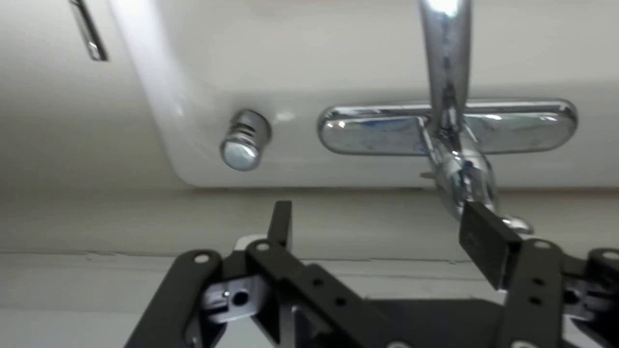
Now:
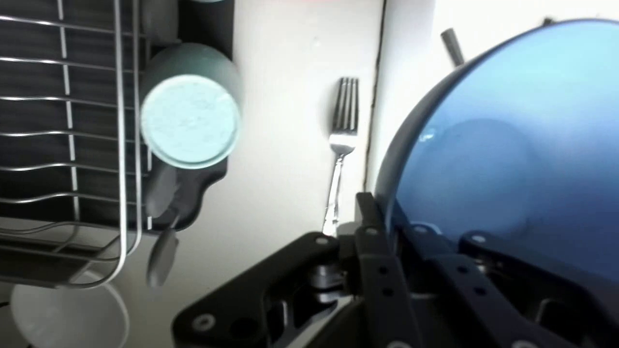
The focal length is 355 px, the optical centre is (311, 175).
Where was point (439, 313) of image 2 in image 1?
on the gripper
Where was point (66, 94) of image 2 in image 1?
out of view
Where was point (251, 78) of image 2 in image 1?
out of view
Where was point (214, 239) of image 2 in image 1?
out of view
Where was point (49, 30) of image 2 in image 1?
out of view
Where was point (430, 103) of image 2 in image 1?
moved
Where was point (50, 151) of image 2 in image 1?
out of view
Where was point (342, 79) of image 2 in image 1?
out of view
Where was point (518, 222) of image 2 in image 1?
out of view
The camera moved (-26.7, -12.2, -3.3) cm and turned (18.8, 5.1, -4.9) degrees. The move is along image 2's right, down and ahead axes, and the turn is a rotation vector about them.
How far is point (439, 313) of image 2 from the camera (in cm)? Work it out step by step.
Same point in image 1: it moves with the camera, so can't triangulate
Depth ≈ 9.0 cm
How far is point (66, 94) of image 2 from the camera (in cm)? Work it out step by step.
Same point in image 1: out of view, so can't triangulate
Depth ≈ 32.6 cm
